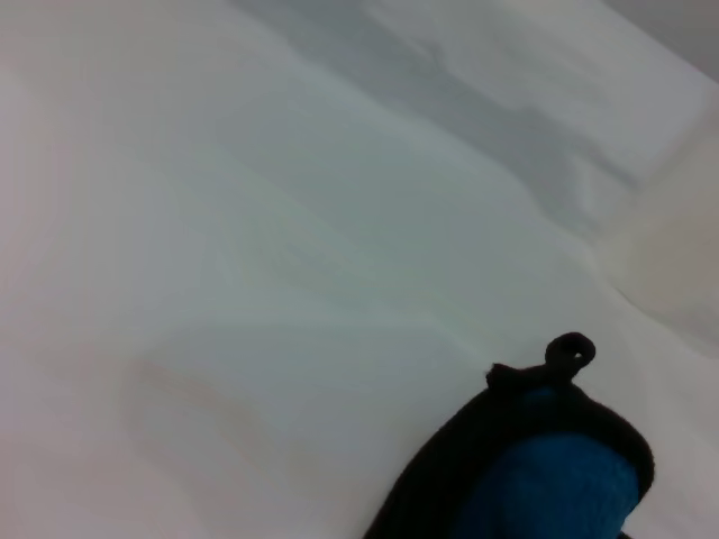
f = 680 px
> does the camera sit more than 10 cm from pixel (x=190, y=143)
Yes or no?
yes
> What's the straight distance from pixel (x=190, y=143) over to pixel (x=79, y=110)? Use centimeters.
approximately 3.5 cm
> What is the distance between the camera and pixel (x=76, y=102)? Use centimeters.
approximately 21.4 cm
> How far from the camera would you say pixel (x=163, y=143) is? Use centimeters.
approximately 22.3 cm
